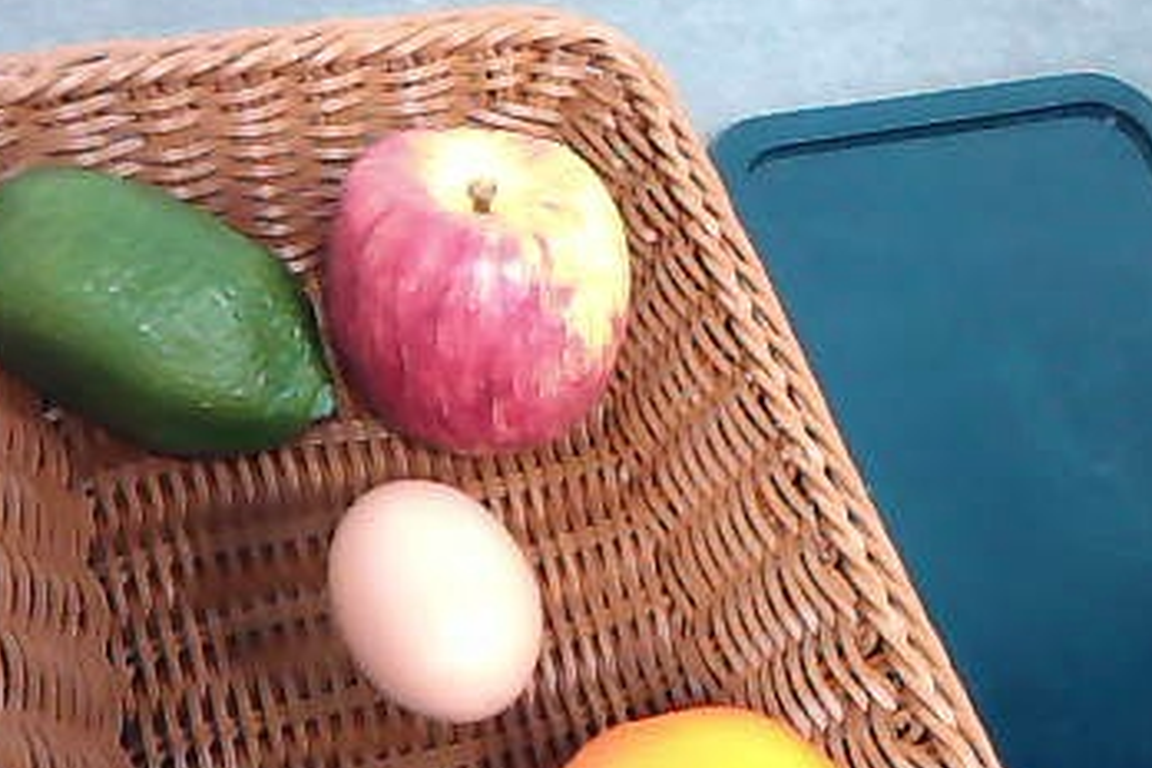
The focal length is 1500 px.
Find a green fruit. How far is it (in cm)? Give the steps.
Pixel: (114, 296)
Opposite edges: (97, 420), (201, 212)
Size in pixels = sqrt((201 - 97)^2 + (420 - 212)^2) = 233 px
Actual size: about 5.2 cm
Depth = focal length * actual size / size in pixels = 1500 * 5.2 / 233 = 33.5 cm
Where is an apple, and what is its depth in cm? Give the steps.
Pixel: (475, 273)
Opposite edges: (476, 130), (476, 451)
Size in pixels = 451 - 130 = 321 px
Actual size: about 7.4 cm
Depth = focal length * actual size / size in pixels = 1500 * 7.4 / 321 = 34.6 cm
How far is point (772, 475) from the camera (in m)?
0.350
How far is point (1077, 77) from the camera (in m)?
0.504
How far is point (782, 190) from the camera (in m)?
0.459
